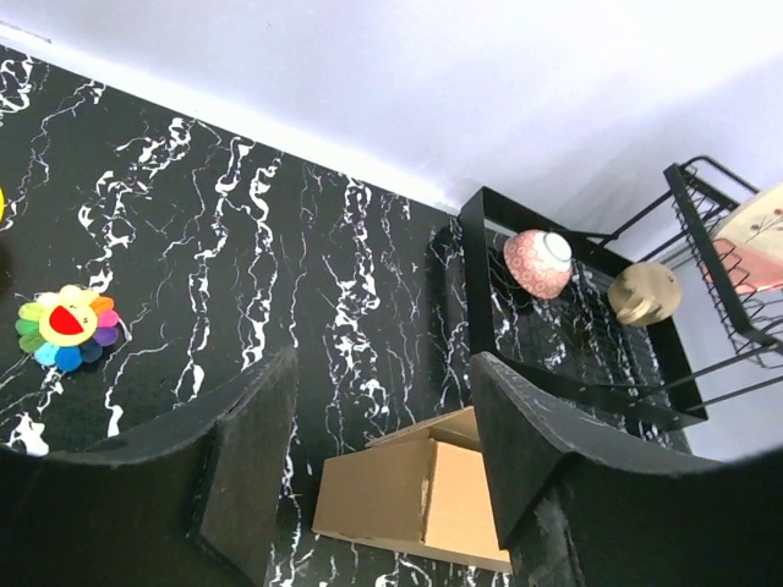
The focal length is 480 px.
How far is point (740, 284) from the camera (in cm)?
60.0
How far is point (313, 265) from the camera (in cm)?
56.9
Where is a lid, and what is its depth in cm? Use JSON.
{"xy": [455, 428], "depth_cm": 30.0}
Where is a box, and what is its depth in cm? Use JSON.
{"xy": [411, 494], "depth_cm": 29.3}
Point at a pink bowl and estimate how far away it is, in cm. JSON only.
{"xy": [536, 256], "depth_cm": 70.1}
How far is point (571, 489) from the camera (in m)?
0.072
